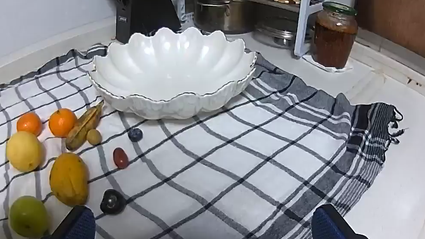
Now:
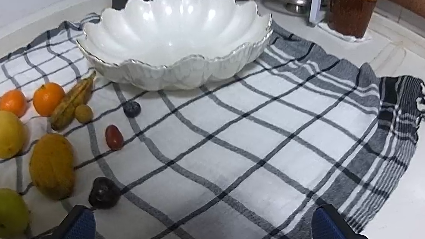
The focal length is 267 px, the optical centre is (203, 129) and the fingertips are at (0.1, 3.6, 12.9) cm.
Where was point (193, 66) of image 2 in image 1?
[187, 101]
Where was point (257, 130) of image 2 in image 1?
[239, 154]
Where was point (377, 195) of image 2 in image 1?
[339, 208]
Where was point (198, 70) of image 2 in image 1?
[190, 104]
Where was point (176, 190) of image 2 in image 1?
[170, 201]
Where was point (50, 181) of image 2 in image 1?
[69, 192]
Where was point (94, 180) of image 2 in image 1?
[105, 191]
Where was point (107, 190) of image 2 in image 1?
[116, 199]
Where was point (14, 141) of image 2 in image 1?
[34, 158]
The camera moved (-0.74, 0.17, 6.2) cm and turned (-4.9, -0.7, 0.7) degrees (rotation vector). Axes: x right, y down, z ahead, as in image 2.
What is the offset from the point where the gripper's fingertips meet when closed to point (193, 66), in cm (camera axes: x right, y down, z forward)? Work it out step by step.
Match in image 1: (187, 101)
Lens distortion: too large to triangulate
Estimated depth ≈ 27.4 cm
Right of the camera = (x - centre x) * depth / focal length = (193 - 203) * 27.4 / 267 = -1.0 cm
Down from the camera = (y - centre y) * depth / focal length = (66 - 129) * 27.4 / 267 = -6.5 cm
From the fingertips = (right, down, depth) - fingertips = (-1.0, -6.5, 27.4) - (0.1, 3.6, 12.9) = (-1.1, -10.1, 14.5) cm
Between the fingers? no
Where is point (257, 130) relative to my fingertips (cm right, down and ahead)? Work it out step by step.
Match in image 1: (239, 154)
Lens distortion: small
Corrected for the turn = (239, 154) rotated by (4.9, 0.7, -0.7) degrees = (242, 131)
Disparity in x = 242 - 257 = -15 px
Pixels from centre = 242 - 203 = 39 px
Depth = (focal length * move right - pixels from centre * move ahead) / disparity = (267 * (-0.74) - 39 * 6.2) / (-15) = (-197.58 - 241.8) / (-15) = -439.38 / (-15) = 29.3 cm
Right of the camera = (x - centre x) * depth / focal length = (257 - 203) * 29.3 / 267 = 5.9 cm
Down from the camera = (y - centre y) * depth / focal length = (130 - 129) * 29.3 / 267 = 0.1 cm
From the fingertips = (right, down, depth) - fingertips = (5.9, 0.1, 29.3) - (0.1, 3.6, 12.9) = (5.8, -3.5, 16.4) cm
Between the fingers? no
